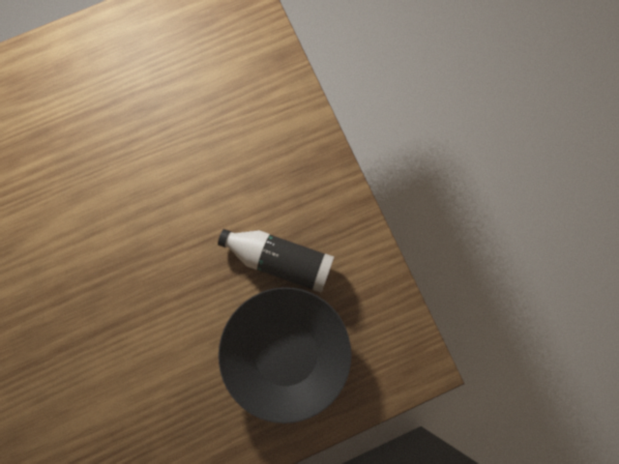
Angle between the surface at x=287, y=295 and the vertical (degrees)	39
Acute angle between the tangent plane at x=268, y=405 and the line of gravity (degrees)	43
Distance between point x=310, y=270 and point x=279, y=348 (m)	0.15
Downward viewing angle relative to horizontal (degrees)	79
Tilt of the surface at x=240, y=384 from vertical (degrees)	42
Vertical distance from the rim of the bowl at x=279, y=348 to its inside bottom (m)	0.05
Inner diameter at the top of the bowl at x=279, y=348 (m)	0.21
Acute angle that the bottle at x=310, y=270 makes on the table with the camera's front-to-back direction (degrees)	72
